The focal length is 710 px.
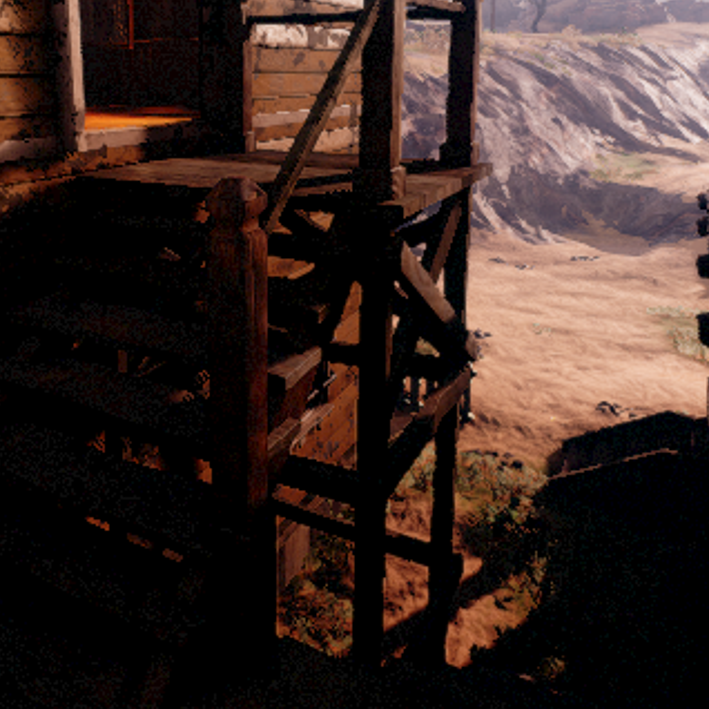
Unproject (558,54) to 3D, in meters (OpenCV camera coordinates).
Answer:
(8.88, -13.23, 30.75)

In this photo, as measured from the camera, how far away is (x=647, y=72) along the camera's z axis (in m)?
31.7

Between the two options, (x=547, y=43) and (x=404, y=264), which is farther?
(x=547, y=43)

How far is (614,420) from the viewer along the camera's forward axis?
482 inches

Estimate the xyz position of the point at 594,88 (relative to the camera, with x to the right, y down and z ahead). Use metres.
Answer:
(9.80, -11.11, 29.38)

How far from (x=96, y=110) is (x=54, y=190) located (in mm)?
4568

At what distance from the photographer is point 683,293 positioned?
18.6 m

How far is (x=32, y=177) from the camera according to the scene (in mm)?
3633

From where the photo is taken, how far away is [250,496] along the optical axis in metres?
2.50

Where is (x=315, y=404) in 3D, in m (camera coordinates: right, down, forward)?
(-0.45, 0.48, 7.87)

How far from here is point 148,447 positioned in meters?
5.18

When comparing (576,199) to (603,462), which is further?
(576,199)

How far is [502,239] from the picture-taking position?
76.1 ft

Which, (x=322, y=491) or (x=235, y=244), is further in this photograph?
(x=322, y=491)

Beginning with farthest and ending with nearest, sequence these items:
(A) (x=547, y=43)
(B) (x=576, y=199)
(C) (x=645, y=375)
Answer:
1. (A) (x=547, y=43)
2. (B) (x=576, y=199)
3. (C) (x=645, y=375)

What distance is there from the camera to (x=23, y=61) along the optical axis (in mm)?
3394

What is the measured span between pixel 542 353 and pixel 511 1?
4788 cm

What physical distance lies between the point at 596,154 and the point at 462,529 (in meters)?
21.5

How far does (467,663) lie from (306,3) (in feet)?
20.7

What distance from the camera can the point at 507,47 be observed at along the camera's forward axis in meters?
30.5

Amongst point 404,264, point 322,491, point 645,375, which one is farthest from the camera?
point 645,375

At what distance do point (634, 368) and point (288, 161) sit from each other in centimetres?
1276

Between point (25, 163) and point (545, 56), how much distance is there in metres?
30.9
